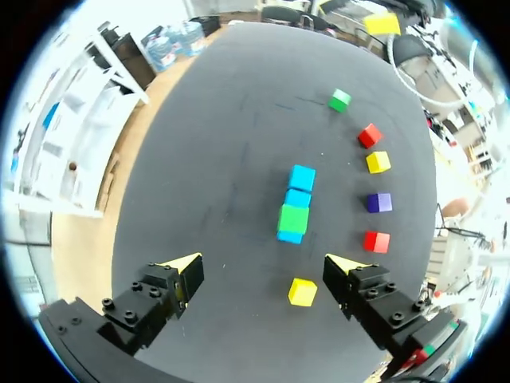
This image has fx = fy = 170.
**Question:** Toward which side of the frame must the small light-blue plastic-looking cube at (301, 175) be moved to get to the purple cube at (378, 203)? Say left or right. Answer in JSON.
**Answer:** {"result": "right"}

**Question:** State which way the red cube at (369, 137) must move sideways for it to be horizontally centred in the photo. Answer in JSON.
**Answer:** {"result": "left"}

**Question:** Is a gripper opening of 8 cm too small to fit around the small light-blue plastic-looking cube at (301, 175)? Answer in JSON.
**Answer:** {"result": false}

**Question:** Going by the photo, to move the red cube at (369, 137) to where the green cube at (292, 221) is, would you go right or left? Answer in JSON.
**Answer:** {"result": "left"}

**Question:** If the purple cube at (378, 203) is your reference, is the red cube at (369, 137) up or down in this image? Answer in JSON.
**Answer:** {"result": "up"}

**Question:** The direction from the red cube at (369, 137) to the green cube at (292, 221) in the image: down or up? Answer in JSON.
**Answer:** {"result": "down"}

